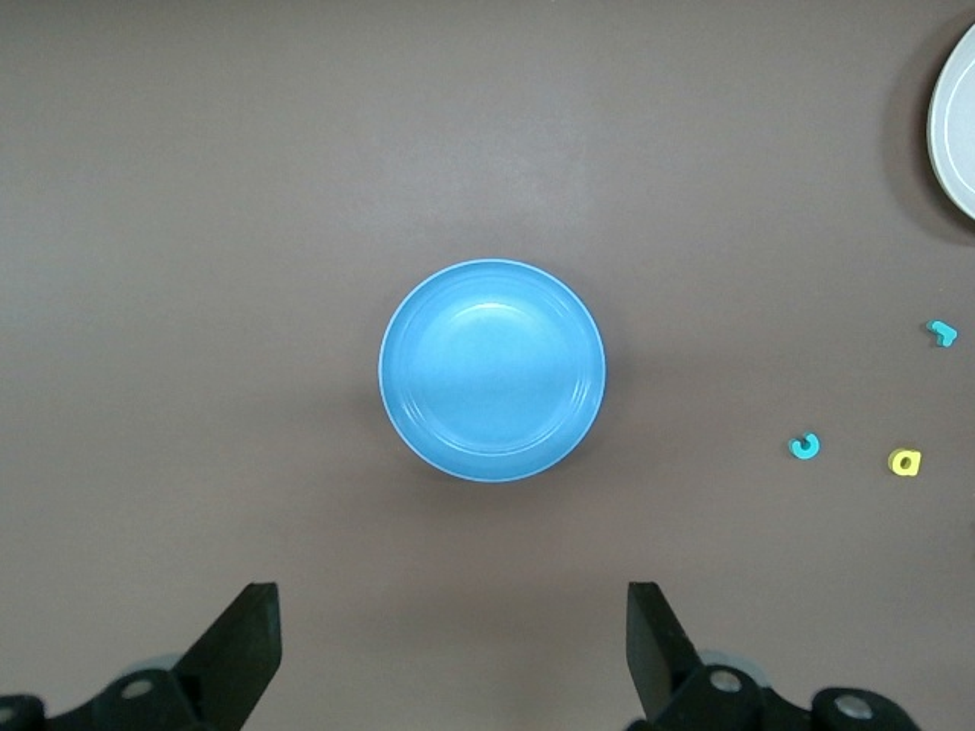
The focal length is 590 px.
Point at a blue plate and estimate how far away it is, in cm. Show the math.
Position in the image: (492, 358)
Opposite edges: (378, 370), (604, 370)
Apparent size = 604 - 378 = 226 px
Real size ≈ 19.5 cm
Depth = focal length * real size / apparent size = 590 * 19.5 / 226 = 50.9 cm
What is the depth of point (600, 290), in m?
0.522
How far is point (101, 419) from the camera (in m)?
0.544
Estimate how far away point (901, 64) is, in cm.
48.9
